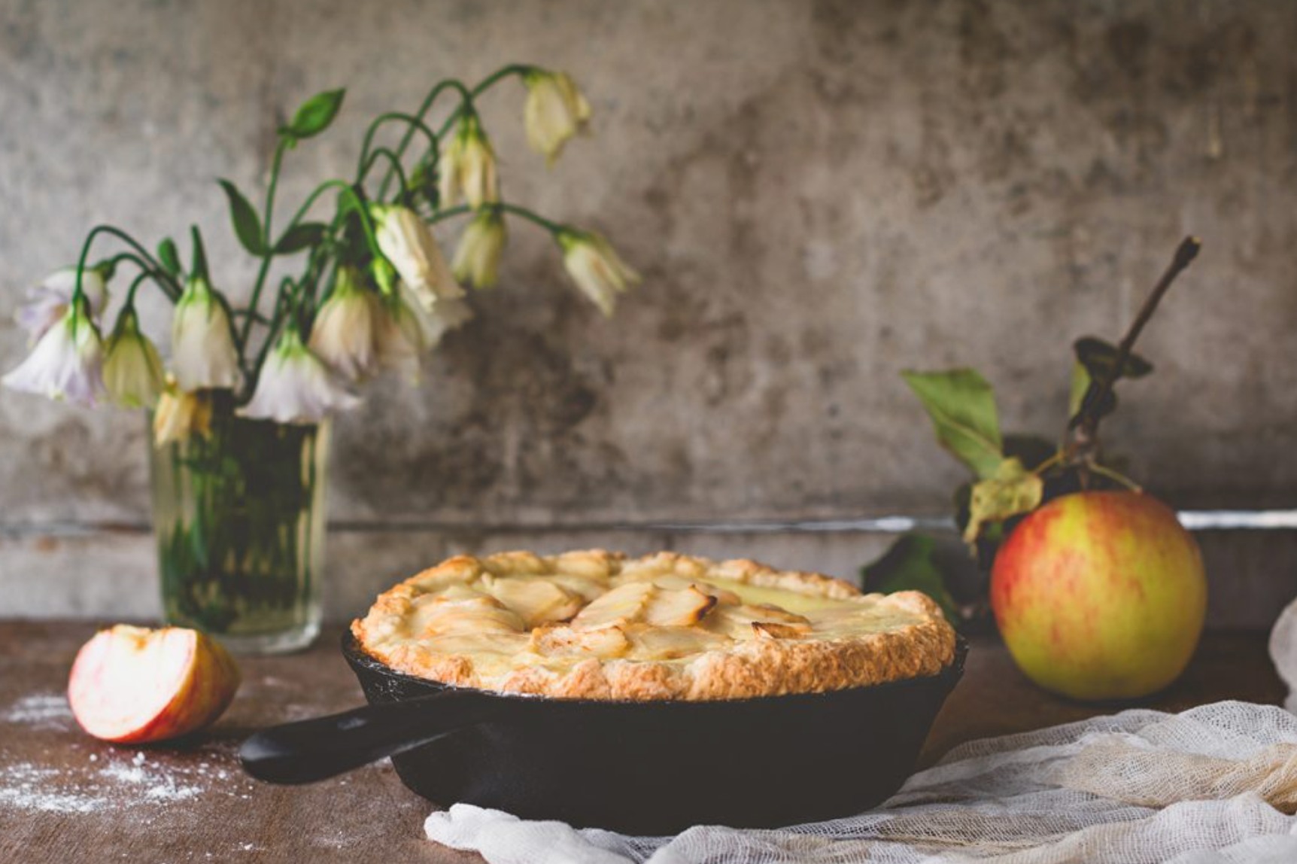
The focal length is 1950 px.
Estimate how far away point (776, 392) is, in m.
0.98
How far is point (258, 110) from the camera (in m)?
0.97
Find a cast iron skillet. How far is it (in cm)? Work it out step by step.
Pixel: (619, 749)
Opposite edges: (245, 743), (915, 754)
Span in pixels = sqrt((915 - 245)**2 + (754 - 743)**2) = 670 px
Actual span ~ 20.6 cm
Depth = focal length * actual span / span in pixels = 1950 * 20.6 / 670 = 60.0 cm
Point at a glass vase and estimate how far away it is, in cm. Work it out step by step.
Pixel: (244, 530)
Opposite edges: (231, 408), (249, 652)
Span in pixels = sqrt((249 - 231)**2 + (652 - 408)**2) = 245 px
Actual span ~ 10.8 cm
Depth = focal length * actual span / span in pixels = 1950 * 10.8 / 245 = 86.0 cm
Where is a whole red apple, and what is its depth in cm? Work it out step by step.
Pixel: (1100, 596)
Opposite edges: (991, 573), (1204, 614)
Span in pixels = sqrt((1204 - 991)**2 + (614 - 573)**2) = 217 px
Actual span ~ 8.7 cm
Depth = focal length * actual span / span in pixels = 1950 * 8.7 / 217 = 78.2 cm
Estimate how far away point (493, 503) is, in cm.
97.6
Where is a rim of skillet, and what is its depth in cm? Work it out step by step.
Pixel: (539, 698)
Opposite edges: (347, 657), (958, 677)
Span in pixels = sqrt((958 - 347)**2 + (677 - 657)**2) = 611 px
Actual span ~ 19.9 cm
Depth = focal length * actual span / span in pixels = 1950 * 19.9 / 611 = 63.5 cm
